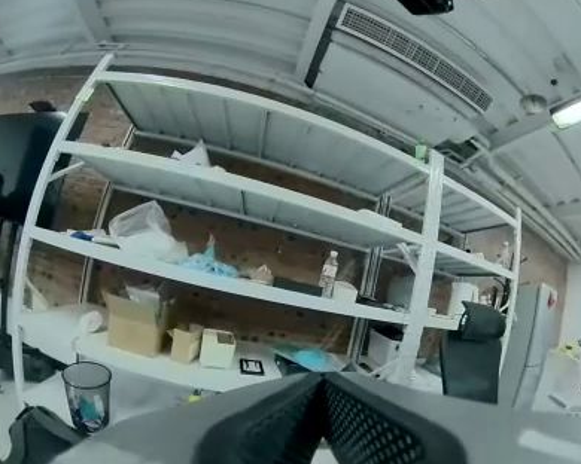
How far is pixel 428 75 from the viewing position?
1154 mm

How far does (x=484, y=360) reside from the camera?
2.276ft

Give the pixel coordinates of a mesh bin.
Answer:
(85, 394)

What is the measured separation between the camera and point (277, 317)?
1.430 metres

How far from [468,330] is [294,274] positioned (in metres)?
1.070

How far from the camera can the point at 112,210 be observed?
133.1cm

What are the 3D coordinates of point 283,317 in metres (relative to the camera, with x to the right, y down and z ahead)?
(-0.051, 0.574, 1.437)

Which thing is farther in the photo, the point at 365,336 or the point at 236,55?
the point at 236,55

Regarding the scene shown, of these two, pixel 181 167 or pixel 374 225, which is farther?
pixel 374 225

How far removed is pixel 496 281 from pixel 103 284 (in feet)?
11.167

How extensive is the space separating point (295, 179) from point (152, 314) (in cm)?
120.2

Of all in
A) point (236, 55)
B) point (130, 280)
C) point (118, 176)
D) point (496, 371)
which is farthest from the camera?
point (236, 55)

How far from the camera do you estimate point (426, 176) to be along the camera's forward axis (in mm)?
1099

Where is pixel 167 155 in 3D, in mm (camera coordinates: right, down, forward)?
(-852, -541, 1458)

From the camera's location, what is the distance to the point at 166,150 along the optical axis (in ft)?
4.792

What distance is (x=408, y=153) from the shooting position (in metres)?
1.847

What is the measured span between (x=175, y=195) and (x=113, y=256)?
654 millimetres

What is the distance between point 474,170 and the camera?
5.535ft
